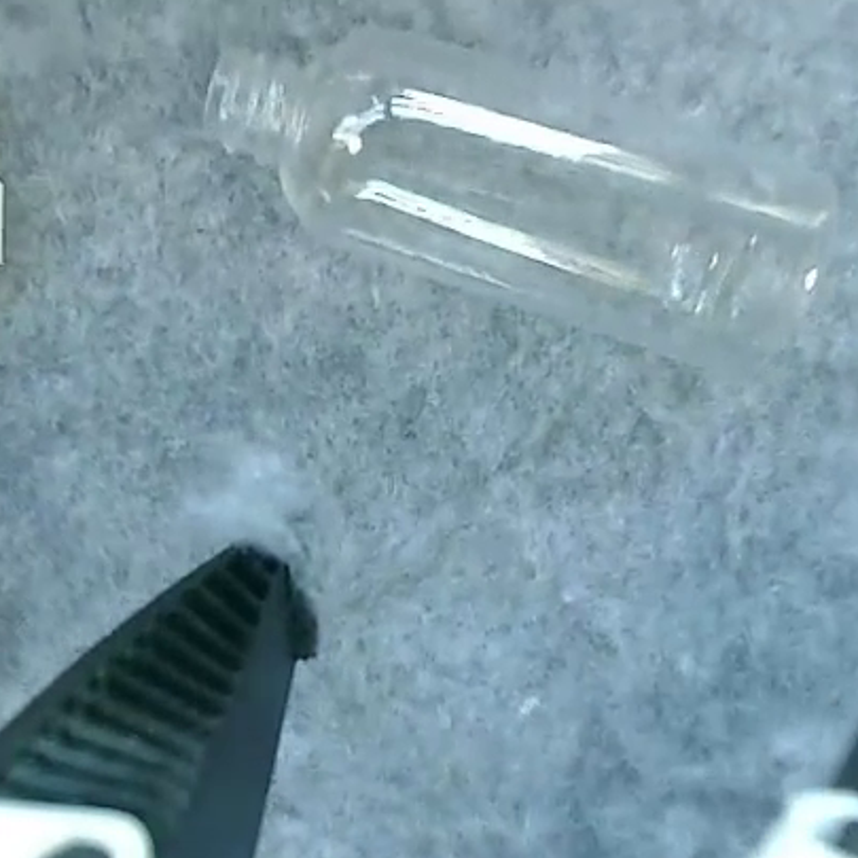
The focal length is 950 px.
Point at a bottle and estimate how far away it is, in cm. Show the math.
Position in the image: (520, 208)
Endpoints: (212, 79), (815, 280)
Span in pixels = √((815 − 212)² + (280 − 79)²) = 636 px
Physical span ≈ 13.1 cm
Depth = focal length × physical span / span in pixels = 950 × 13.1 / 636 = 19.6 cm
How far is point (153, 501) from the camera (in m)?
0.209
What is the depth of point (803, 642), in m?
0.211
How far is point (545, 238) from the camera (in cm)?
19.9
